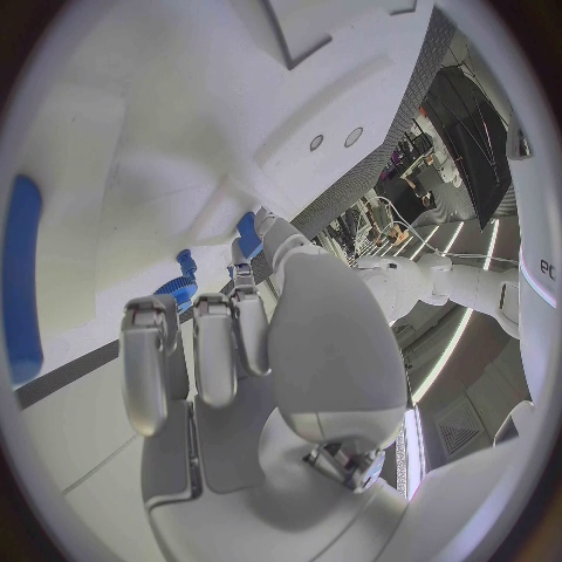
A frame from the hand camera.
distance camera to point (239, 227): 14 centimeters
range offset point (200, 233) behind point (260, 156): 3 centimeters
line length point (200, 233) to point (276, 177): 7 centimeters
